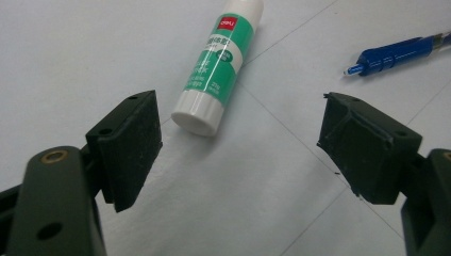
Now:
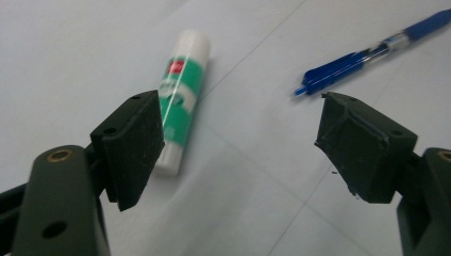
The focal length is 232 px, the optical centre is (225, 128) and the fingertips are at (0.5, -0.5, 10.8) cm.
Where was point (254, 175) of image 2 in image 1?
[294, 150]
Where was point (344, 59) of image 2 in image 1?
[408, 42]
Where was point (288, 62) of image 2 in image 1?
[343, 39]
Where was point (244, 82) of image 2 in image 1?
[293, 53]
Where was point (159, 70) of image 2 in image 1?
[203, 30]
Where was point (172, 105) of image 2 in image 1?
[222, 59]
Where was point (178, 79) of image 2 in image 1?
[229, 35]
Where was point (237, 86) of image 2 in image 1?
[285, 57]
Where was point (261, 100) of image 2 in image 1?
[309, 74]
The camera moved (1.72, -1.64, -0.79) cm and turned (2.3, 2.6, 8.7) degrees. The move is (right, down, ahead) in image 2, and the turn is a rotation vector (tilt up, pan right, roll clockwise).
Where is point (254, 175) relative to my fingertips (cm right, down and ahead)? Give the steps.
In image 1: (294, 150)
Lens distortion: small
Corrected for the turn = (294, 150) rotated by (-2.3, -2.6, -8.7) degrees = (286, 149)
Shift in x = 286 - 254 = 32 px
Pixels from centre = 286 - 225 = 61 px
Depth = (focal length * move right - pixels from centre * move ahead) / shift = (232 * 1.72 - 61 * (-0.79)) / 32 = (399.04 - (-48.19)) / 32 = 447.23 / 32 = 14.0 cm
Right of the camera = (x - centre x) * depth / focal length = (254 - 225) * 14.0 / 232 = 1.8 cm
Down from the camera = (y - centre y) * depth / focal length = (175 - 128) * 14.0 / 232 = 2.8 cm
From the fingertips = (right, down, depth) - fingertips = (1.8, 2.8, 14.0) - (0.5, -0.5, 10.8) = (1.3, 3.3, 3.2) cm
Would closing now pinch that exact spot? no
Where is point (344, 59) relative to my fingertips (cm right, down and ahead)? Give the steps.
In image 1: (408, 42)
Lens distortion: small
Corrected for the turn = (408, 42) rotated by (-2.3, -2.6, -8.7) degrees = (375, 30)
Shift in x = 375 - 344 = 31 px
Pixels from centre = 375 - 225 = 150 px
Depth = (focal length * move right - pixels from centre * move ahead) / shift = (232 * 1.72 - 150 * (-0.79)) / 31 = (399.04 - (-118.5)) / 31 = 517.54 / 31 = 16.7 cm
Right of the camera = (x - centre x) * depth / focal length = (344 - 225) * 16.7 / 232 = 8.6 cm
Down from the camera = (y - centre y) * depth / focal length = (59 - 128) * 16.7 / 232 = -5.0 cm
From the fingertips = (right, down, depth) - fingertips = (8.6, -5.0, 16.7) - (0.5, -0.5, 10.8) = (8.1, -4.5, 5.9) cm
Would closing now pinch that exact spot? no
